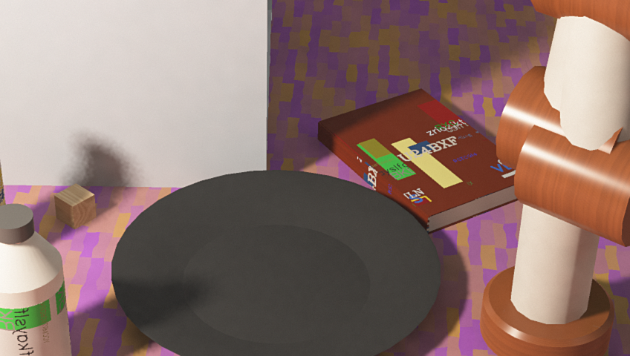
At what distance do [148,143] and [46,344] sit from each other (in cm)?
26.5

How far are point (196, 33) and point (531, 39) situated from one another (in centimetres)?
46.2

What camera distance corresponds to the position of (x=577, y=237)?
3.325ft

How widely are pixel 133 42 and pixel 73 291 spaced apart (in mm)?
212

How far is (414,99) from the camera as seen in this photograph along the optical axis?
1.349 meters

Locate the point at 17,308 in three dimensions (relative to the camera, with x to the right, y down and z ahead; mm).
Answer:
(-207, 91, 984)

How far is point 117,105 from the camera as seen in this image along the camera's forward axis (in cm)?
120.4

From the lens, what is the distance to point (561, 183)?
0.957m

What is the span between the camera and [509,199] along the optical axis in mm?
1246

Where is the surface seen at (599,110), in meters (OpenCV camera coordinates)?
(0.190, -0.045, 0.942)

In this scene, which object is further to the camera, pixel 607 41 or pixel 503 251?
pixel 503 251

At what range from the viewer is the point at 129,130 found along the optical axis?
121.9 cm

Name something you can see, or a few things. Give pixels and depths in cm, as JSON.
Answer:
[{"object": "cube", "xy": [75, 206], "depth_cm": 118.8}]

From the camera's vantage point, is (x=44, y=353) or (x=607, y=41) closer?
(x=607, y=41)

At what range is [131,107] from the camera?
120.6cm

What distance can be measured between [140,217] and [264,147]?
5.08 inches

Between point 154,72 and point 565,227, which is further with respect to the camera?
point 154,72

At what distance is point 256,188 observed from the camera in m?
1.226
